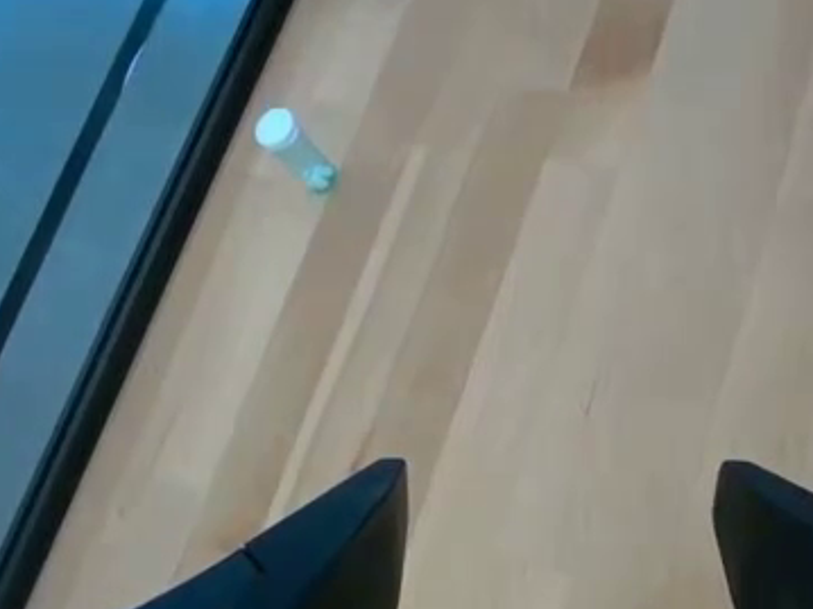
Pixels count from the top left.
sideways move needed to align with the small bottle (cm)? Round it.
14 left
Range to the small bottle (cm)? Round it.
45
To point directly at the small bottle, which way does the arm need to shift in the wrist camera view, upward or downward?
up
